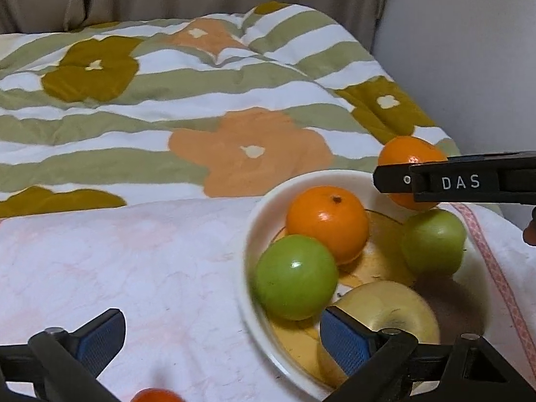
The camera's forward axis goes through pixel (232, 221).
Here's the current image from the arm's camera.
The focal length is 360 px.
**In meters, what is the displacement from the camera's optical center to the green apple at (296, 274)? Use the axes x right, y down, z forward.**
[0.044, 0.026, 0.210]

